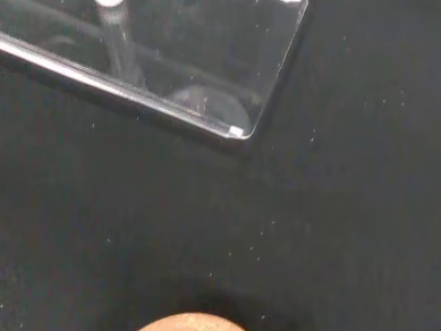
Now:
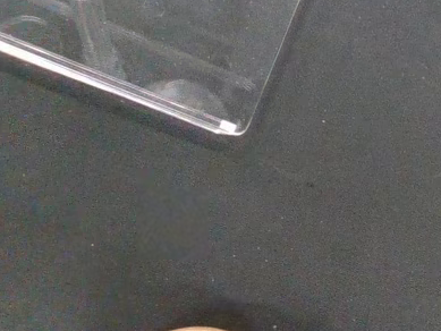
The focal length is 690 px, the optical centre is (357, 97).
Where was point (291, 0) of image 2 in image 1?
[292, 23]
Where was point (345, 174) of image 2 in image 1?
[335, 183]
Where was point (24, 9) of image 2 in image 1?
[61, 31]
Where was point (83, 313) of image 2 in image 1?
[98, 295]
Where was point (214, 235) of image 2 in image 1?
[216, 232]
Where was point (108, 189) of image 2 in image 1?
[125, 188]
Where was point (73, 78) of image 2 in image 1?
[99, 90]
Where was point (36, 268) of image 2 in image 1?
[60, 253]
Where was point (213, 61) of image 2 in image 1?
[222, 80]
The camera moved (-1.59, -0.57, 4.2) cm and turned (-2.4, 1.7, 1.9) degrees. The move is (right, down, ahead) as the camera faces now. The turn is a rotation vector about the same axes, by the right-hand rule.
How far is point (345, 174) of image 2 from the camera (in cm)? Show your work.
Same point in image 1: (335, 183)
Lens distortion: small
With the camera's turn undone = (335, 183) rotated by (2.4, -1.7, -1.9) degrees = (317, 155)
Shift in x = 317 - 345 = -28 px
Pixels from centre = 317 - 357 = -40 px
Depth = (focal length × move right - pixels from centre × move ahead) / shift = (690 × (-1.59) - (-40) × 4.2) / (-28) = (-1097.1 - (-168)) / (-28) = -929.1 / (-28) = 33.2 cm
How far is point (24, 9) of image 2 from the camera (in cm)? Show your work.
Same point in image 1: (61, 31)
Lens distortion: too large to triangulate
Estimated depth ≈ 31.8 cm
